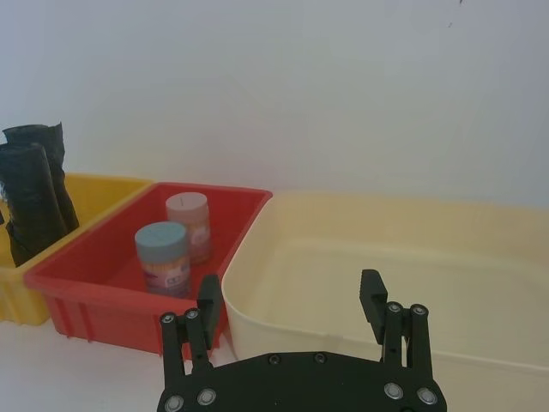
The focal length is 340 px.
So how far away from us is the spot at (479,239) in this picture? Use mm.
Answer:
421
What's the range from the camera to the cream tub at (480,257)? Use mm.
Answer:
424
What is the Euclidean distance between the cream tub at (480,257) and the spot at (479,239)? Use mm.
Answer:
23
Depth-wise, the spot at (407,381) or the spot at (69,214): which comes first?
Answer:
spot at (407,381)
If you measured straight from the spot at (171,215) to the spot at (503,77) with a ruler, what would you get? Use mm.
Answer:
416
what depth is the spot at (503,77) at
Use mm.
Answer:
385
